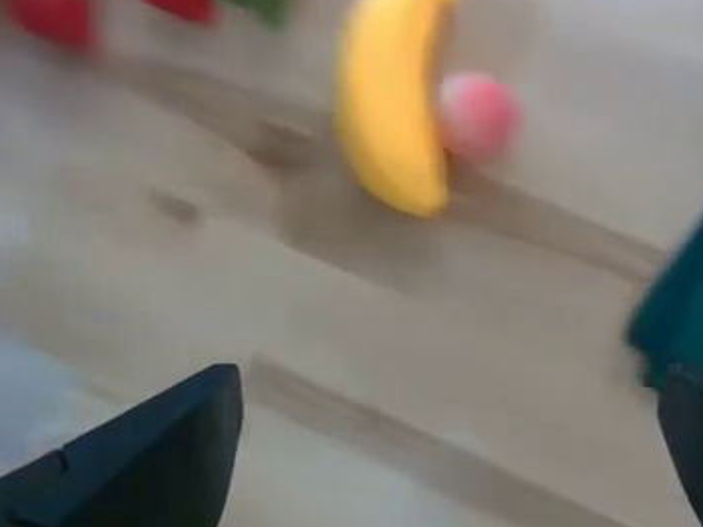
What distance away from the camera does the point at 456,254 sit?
253mm

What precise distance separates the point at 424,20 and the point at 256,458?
180mm

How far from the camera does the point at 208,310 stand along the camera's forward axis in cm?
26.9

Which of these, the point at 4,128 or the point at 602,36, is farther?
the point at 4,128

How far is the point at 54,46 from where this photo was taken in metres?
0.299

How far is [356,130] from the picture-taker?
0.238m

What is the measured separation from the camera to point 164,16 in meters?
0.291

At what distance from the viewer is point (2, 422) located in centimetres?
28.0

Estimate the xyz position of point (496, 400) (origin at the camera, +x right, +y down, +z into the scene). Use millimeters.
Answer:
(55, 52, 243)

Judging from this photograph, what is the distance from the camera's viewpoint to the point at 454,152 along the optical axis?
0.244m

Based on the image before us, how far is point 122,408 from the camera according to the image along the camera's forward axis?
10.68 inches

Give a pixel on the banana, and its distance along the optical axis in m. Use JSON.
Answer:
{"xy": [394, 62], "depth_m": 0.238}

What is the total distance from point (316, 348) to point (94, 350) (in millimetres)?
94

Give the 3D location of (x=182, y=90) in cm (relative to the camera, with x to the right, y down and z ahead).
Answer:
(-7.1, -7.3, 28.4)

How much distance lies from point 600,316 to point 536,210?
0.155 feet

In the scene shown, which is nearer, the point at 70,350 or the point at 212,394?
the point at 212,394

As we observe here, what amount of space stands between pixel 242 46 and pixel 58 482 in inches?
9.60

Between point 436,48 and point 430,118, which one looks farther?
point 436,48
